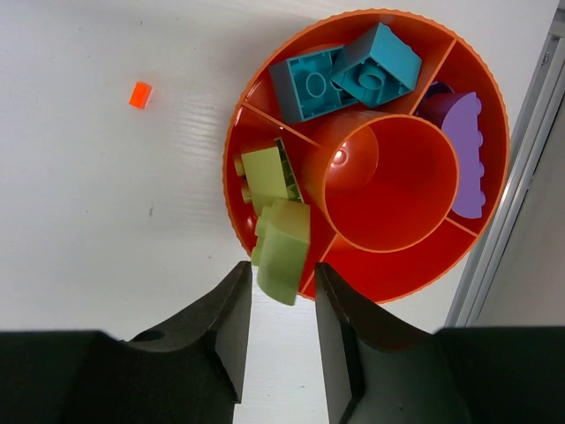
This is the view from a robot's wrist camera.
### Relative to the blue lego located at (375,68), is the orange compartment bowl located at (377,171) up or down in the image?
down

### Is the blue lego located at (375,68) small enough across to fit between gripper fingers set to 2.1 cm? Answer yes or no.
no

